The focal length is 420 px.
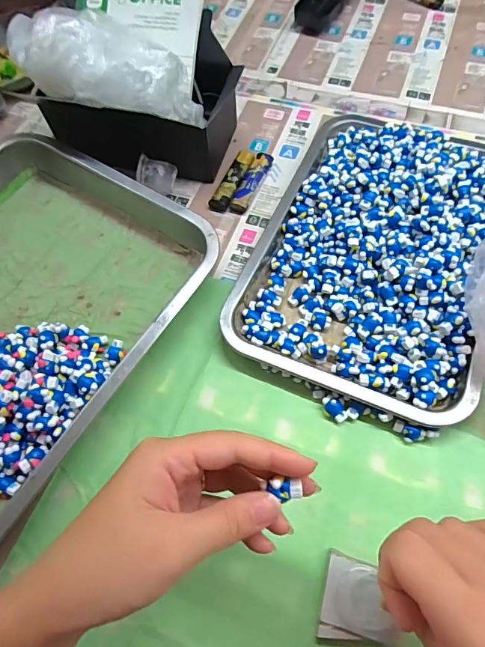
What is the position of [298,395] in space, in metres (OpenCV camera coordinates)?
(0.045, 0.059, 0.338)

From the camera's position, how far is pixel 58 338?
1.175 ft

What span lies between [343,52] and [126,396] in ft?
1.694

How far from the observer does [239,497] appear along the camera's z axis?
0.699 feet

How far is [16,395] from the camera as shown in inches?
12.33

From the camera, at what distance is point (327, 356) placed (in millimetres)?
347

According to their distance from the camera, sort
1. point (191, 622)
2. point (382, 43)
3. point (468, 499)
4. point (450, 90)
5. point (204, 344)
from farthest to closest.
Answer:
point (382, 43) > point (450, 90) > point (204, 344) > point (468, 499) > point (191, 622)

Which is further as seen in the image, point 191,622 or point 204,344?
point 204,344

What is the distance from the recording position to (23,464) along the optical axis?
0.309 m

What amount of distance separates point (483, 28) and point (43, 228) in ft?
2.007

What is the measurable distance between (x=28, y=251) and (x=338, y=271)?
0.303m

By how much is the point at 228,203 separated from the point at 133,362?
204mm

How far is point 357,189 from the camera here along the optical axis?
1.304ft

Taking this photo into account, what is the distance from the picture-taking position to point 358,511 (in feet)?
0.971

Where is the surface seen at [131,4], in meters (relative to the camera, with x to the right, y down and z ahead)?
(-0.114, -0.326, 0.436)

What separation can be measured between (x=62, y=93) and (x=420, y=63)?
1.414 ft

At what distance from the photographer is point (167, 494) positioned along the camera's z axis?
0.197 m

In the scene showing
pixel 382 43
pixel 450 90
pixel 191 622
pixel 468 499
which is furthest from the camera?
pixel 382 43

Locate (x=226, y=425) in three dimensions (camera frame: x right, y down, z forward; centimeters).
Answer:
(-1.3, 8.2, 33.2)

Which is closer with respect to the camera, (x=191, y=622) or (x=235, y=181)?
(x=191, y=622)

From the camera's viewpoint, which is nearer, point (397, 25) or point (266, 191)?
point (266, 191)

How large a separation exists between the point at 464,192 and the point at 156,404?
33.5cm

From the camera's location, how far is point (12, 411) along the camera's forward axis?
0.313m
